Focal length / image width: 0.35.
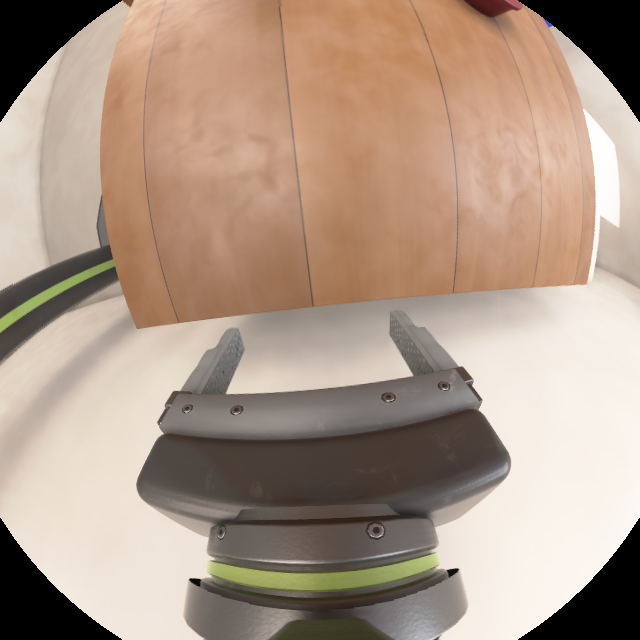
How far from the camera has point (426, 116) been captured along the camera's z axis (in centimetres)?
12.3

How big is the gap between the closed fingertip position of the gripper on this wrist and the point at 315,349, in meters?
0.160

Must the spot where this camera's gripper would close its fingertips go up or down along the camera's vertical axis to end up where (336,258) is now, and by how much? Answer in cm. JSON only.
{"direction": "up", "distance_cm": 5.9}

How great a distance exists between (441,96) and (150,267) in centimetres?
32.1

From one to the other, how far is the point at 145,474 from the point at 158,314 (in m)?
0.203

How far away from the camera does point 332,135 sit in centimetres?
13.6

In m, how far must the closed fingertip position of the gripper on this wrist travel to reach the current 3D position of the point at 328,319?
0.237

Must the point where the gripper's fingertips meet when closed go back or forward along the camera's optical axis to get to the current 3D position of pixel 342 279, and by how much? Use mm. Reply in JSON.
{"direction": "forward", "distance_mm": 27}

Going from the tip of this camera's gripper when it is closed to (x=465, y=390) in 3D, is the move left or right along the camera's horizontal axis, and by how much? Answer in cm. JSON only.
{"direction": "right", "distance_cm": 5.3}

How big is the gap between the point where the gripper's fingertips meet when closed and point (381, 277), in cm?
7.8

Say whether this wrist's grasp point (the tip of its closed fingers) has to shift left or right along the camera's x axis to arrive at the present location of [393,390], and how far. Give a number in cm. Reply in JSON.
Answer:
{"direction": "right", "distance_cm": 2.8}

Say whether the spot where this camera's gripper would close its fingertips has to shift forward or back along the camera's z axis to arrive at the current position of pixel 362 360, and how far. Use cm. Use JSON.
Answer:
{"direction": "forward", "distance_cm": 12.2}

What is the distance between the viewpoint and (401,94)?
0.375 feet

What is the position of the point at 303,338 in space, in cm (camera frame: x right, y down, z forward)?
(-2.6, 2.9, 35.0)

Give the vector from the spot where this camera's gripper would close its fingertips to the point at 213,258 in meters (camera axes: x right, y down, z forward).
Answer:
(-0.088, -0.062, 0.013)

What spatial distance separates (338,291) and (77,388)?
1.695 ft

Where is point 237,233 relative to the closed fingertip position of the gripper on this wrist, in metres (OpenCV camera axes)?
(-0.064, -0.079, 0.005)

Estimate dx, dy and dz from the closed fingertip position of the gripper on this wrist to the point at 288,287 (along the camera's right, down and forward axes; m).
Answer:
(-0.023, -0.036, 0.028)

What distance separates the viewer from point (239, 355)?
0.504 feet

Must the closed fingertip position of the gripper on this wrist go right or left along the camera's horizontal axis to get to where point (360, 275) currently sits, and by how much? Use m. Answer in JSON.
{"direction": "right", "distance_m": 0.038}
